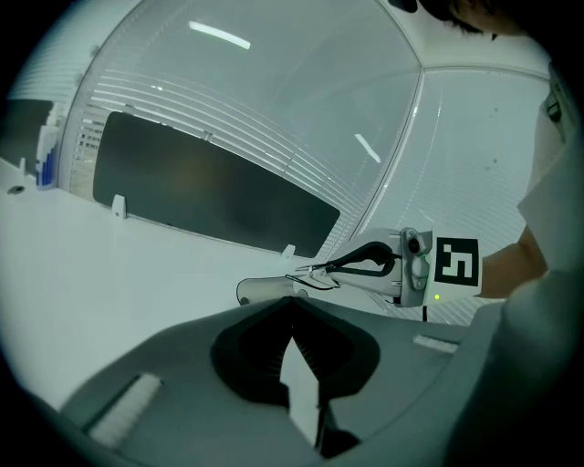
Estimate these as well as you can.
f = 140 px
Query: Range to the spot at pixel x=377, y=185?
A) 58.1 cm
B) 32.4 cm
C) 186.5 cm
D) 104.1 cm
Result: A
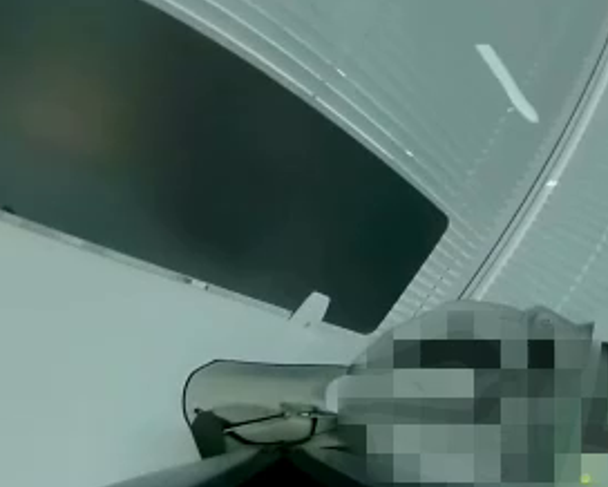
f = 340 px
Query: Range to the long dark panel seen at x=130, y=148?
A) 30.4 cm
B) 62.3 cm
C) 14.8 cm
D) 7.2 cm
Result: A
